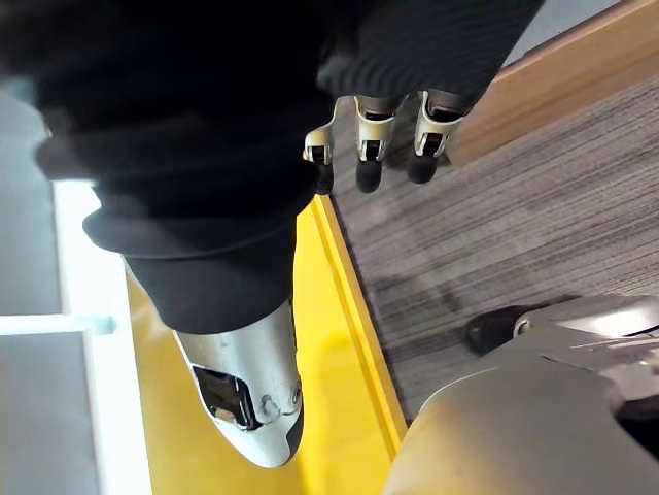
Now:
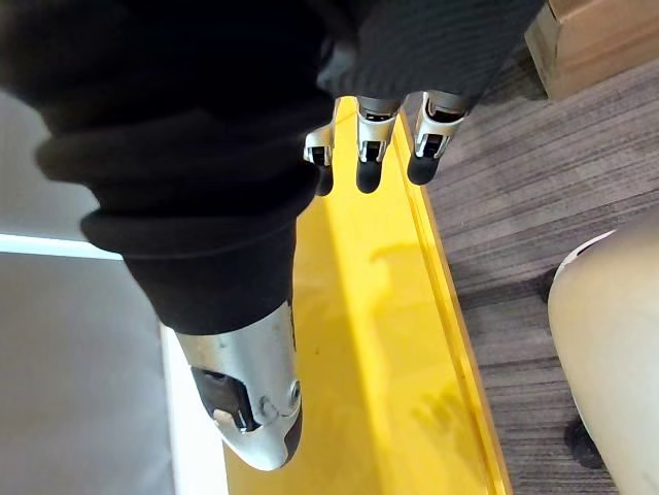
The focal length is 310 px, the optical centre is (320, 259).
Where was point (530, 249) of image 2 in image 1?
[451, 300]
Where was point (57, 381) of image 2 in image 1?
out of view
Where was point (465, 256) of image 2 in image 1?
[397, 308]
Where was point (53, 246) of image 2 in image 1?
out of view
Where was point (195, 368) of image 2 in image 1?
on the gripper
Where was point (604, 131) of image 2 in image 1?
[500, 192]
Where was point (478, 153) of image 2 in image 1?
[398, 212]
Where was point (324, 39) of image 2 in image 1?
on the gripper
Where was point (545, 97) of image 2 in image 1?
[448, 164]
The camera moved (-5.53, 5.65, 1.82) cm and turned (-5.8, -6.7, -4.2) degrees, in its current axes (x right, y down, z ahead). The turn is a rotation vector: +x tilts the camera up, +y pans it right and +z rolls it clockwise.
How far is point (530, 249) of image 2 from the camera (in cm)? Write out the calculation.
Same point in image 1: (451, 300)
Lens distortion: small
With the camera's turn undone = (451, 300) rotated by (5.8, 6.7, 4.2) degrees = (492, 281)
Disparity in x = 492 - 530 = -38 px
Pixels from centre = 492 - 320 = 172 px
Depth = (focal length * move right - pixels from centre * move ahead) / disparity = (310 * (-5.53) - 172 * 1.82) / (-38) = (-1714.3 - 313.04) / (-38) = -2027.34 / (-38) = 53.4 cm
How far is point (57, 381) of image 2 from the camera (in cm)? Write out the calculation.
Same point in image 1: out of view, so can't triangulate
Depth by eye ≈ 64.3 cm
